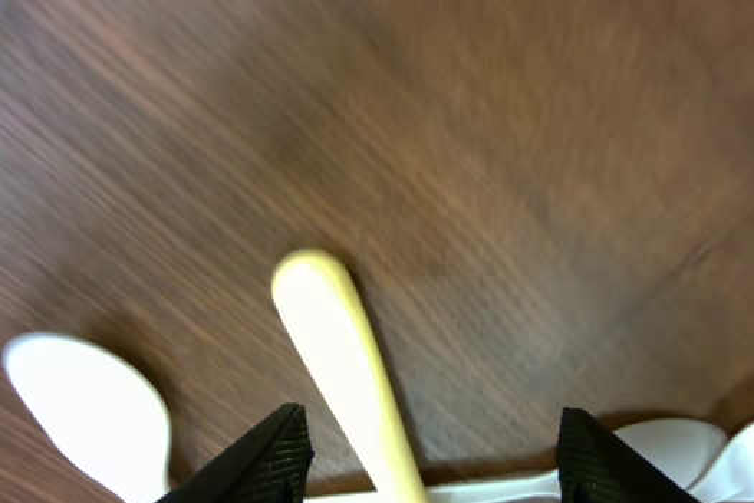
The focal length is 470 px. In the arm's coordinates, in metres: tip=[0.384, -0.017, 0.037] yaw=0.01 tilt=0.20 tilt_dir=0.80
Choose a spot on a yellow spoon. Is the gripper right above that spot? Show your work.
Yellow spoon: pixel (316, 299)
Where the gripper would land: (410, 326)
Gap right in the image ~ -0.026 m
Gap up in the image ~ 0.012 m
Image right, in the arm's axes = (cos(yaw), sin(yaw)) = (cos(0.01), sin(0.01)) = (1.000, 0.010)
Image up, in the arm's axes = (-sin(yaw), cos(yaw)) = (-0.010, 1.000)
Move = gap right * image right + gap up * image up = -0.026 * (1.000, 0.010) + 0.012 * (-0.010, 1.000) = (-0.026, 0.012) m
New position = tip + move = (0.384, -0.017) + (-0.026, 0.012) = (0.358, -0.005) m
Length of the move = sqrt((-0.026)**2 + 0.012**2) = 0.029 m
Lined up (within 0.02 m)? 0.029 >= 0.02, so no
